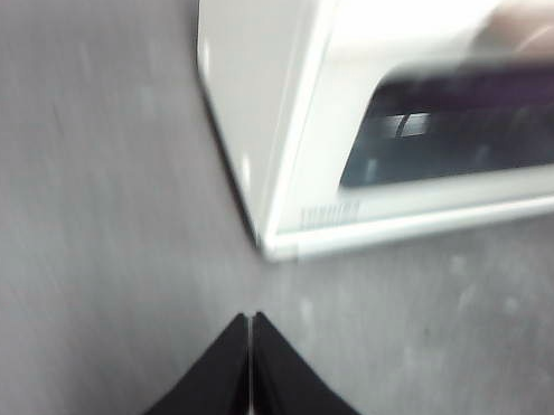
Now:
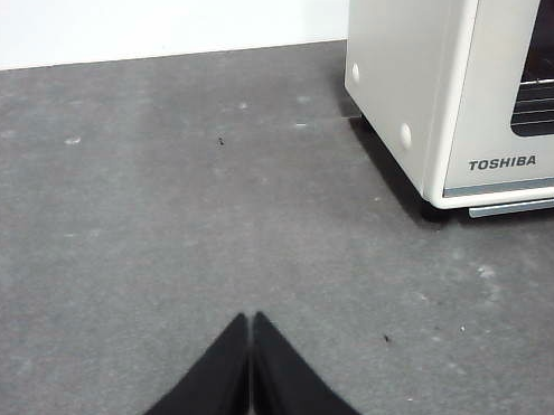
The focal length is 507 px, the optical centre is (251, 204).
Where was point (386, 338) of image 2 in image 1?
hidden
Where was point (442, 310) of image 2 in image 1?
hidden
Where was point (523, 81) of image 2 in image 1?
[352, 152]
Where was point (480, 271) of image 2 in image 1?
[302, 305]
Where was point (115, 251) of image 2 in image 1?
out of view
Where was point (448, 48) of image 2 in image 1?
[283, 123]
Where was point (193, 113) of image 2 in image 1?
[21, 67]
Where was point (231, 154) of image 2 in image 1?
[66, 140]
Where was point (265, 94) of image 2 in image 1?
[111, 42]
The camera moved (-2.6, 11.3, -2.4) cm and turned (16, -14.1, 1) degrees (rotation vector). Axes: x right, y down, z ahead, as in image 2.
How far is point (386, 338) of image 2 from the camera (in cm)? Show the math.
In image 1: hidden, so can't triangulate
Estimated depth ~ 27.2 cm
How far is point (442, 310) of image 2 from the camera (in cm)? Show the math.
In image 1: hidden, so can't triangulate
Estimated depth ~ 28.5 cm
